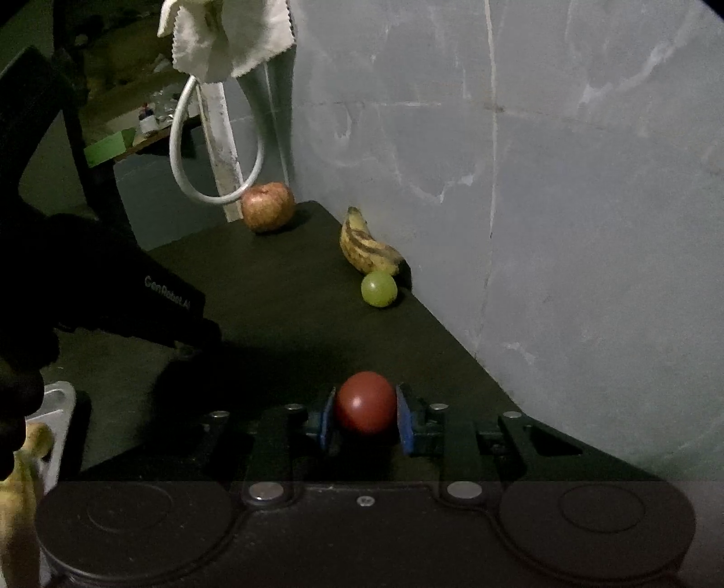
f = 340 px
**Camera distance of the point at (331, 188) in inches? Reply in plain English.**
Estimated at 15 in.

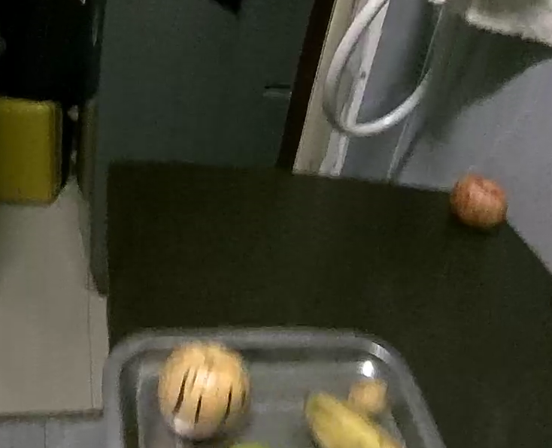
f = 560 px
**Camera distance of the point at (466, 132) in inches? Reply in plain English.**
Estimated at 30 in.

